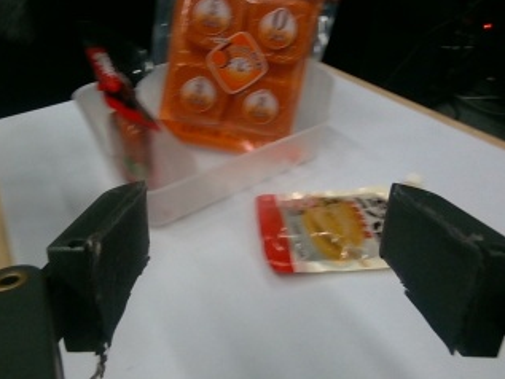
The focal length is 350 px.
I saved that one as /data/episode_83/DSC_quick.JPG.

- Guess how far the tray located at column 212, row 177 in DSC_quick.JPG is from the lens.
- 30.7 centimeters
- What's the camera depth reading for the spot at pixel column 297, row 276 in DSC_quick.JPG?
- 28.0 centimeters
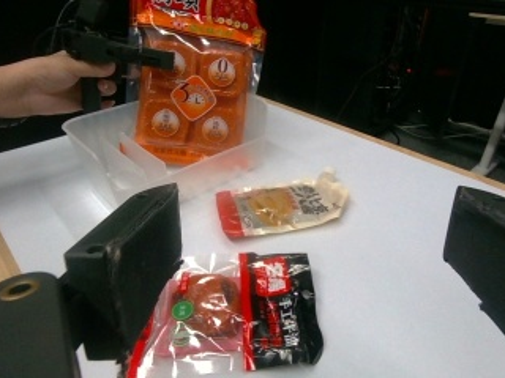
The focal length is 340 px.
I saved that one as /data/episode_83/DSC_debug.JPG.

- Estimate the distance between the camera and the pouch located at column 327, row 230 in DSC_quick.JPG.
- 29.2 centimeters
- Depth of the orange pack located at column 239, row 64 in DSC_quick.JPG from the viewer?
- 36.1 centimeters
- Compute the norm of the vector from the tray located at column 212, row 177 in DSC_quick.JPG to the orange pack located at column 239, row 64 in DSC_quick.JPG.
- 13.3 centimeters
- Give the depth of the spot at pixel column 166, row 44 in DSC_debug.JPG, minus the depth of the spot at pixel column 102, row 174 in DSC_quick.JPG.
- 9.9 centimeters
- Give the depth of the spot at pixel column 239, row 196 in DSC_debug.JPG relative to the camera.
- 42.0 centimeters
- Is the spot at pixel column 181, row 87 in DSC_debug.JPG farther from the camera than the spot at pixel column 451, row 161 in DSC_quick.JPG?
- Yes
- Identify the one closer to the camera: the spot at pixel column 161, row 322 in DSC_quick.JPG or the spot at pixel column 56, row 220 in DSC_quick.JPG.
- The spot at pixel column 161, row 322 in DSC_quick.JPG
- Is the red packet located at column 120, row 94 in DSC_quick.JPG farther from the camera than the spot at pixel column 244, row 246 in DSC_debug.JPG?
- No
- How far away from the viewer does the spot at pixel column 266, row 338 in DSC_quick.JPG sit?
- 24.1 centimeters
